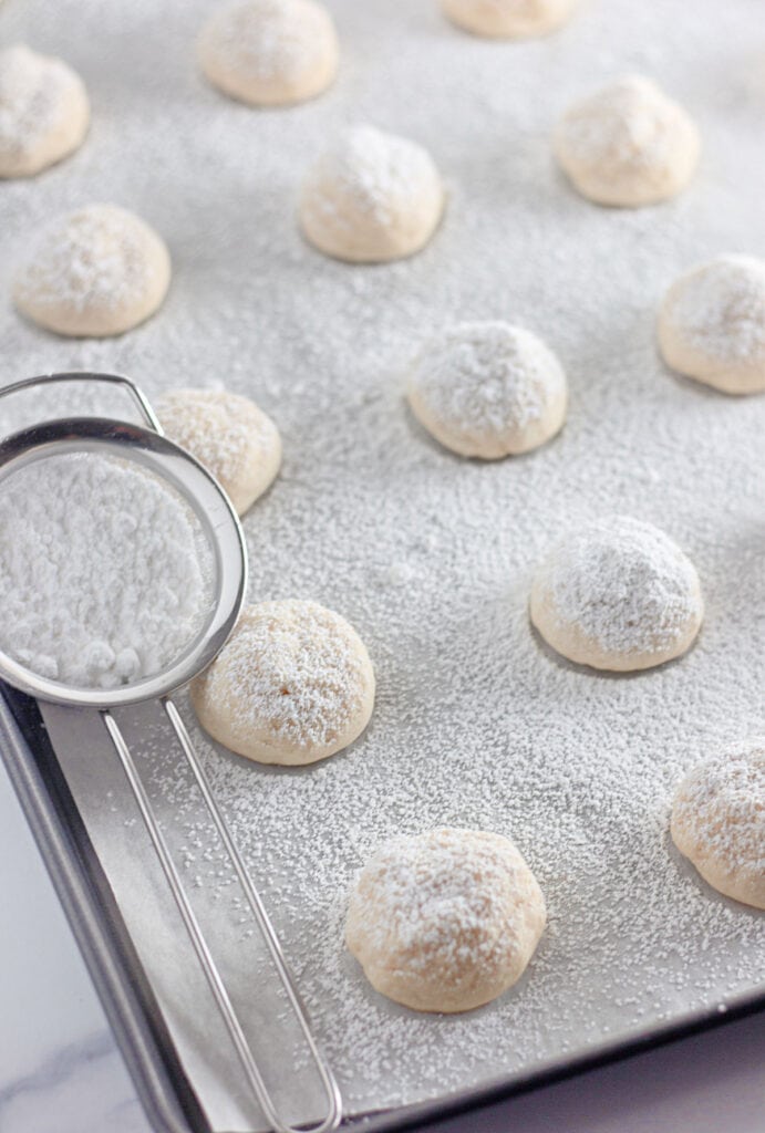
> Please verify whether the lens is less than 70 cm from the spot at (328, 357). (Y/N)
Y
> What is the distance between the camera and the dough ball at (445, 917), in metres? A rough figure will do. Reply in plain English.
The estimated depth of the dough ball at (445, 917) from the camera is 0.35 m.
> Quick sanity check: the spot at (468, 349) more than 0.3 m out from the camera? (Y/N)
Y
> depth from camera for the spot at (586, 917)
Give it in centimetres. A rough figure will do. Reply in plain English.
The distance from the camera to the spot at (586, 917) is 36 cm.
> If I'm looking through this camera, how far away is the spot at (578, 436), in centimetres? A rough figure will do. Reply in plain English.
The camera is separated from the spot at (578, 436) by 45 cm.
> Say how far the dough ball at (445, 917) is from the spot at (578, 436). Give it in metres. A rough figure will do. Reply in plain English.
The direct distance between the dough ball at (445, 917) and the spot at (578, 436) works out to 0.14 m.
